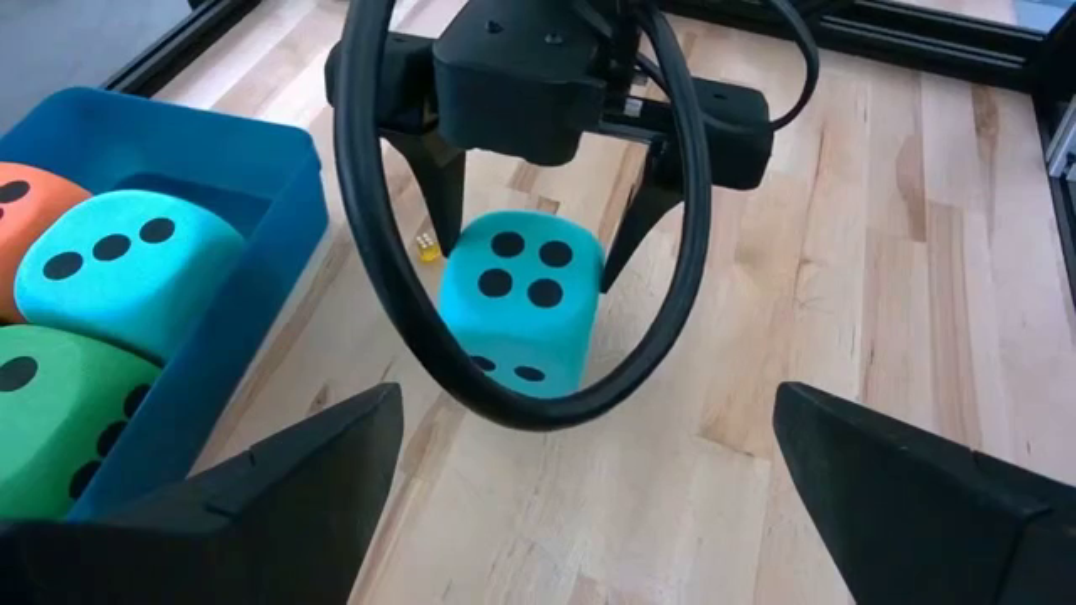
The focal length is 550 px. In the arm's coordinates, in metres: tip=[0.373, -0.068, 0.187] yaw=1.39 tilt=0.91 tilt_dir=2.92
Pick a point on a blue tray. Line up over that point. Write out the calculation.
Blue tray: at (118, 142)
Spot straight below the gripper: (546, 551)
Offset right in the picture ≈ -0.305 m
Offset up in the picture ≈ 0.262 m
Picture right, in the arm's axes = (cos(yaw), sin(yaw)) = (cos(1.39), sin(1.39)) = (0.180, 0.984)
Picture up, in the arm's axes = (-sin(yaw), cos(yaw)) = (-0.984, 0.180)
Move = offset right · picture right + offset up · picture up = -0.305 · (0.180, 0.984) + 0.262 · (-0.984, 0.180) = (-0.313, -0.253) m
New position = tip + move = (0.373, -0.068) + (-0.313, -0.253) = (0.060, -0.321) m
Length of the move = √((-0.313)² + (-0.253)²) = 0.402 m
Lined up already (within 0.02 m)? 0.402 ≥ 0.02, so no
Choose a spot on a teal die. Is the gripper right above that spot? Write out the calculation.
Teal die: at (125, 268)
Spot straight below the gripper: (546, 551)
Offset right in the picture ≈ -0.211 m
Offset up in the picture ≈ 0.116 m
Picture right, in the arm's axes = (cos(yaw), sin(yaw)) = (cos(1.39), sin(1.39)) = (0.180, 0.984)
Picture up, in the arm's axes = (-sin(yaw), cos(yaw)) = (-0.984, 0.180)
Move = offset right · picture right + offset up · picture up = -0.211 · (0.180, 0.984) + 0.116 · (-0.984, 0.180) = (-0.152, -0.187) m
New position = tip + move = (0.373, -0.068) + (-0.152, -0.187) = (0.221, -0.255) m
Length of the move = √((-0.152)² + (-0.187)²) = 0.241 m
Lined up (within 0.02 m)? 0.241 ≥ 0.02, so no
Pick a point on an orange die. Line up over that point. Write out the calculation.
Orange die: at (39, 194)
Spot straight below the gripper: (546, 551)
Offset right in the picture ≈ -0.276 m
Offset up in the picture ≈ 0.164 m
Picture right, in the arm's axes = (cos(yaw), sin(yaw)) = (cos(1.39), sin(1.39)) = (0.180, 0.984)
Picture up, in the arm's axes = (-sin(yaw), cos(yaw)) = (-0.984, 0.180)
Move = offset right · picture right + offset up · picture up = -0.276 · (0.180, 0.984) + 0.164 · (-0.984, 0.180) = (-0.211, -0.242) m
New position = tip + move = (0.373, -0.068) + (-0.211, -0.242) = (0.162, -0.310) m
Length of the move = √((-0.211)² + (-0.242)²) = 0.321 m
Lined up already (within 0.02 m)? 0.321 ≥ 0.02, so no
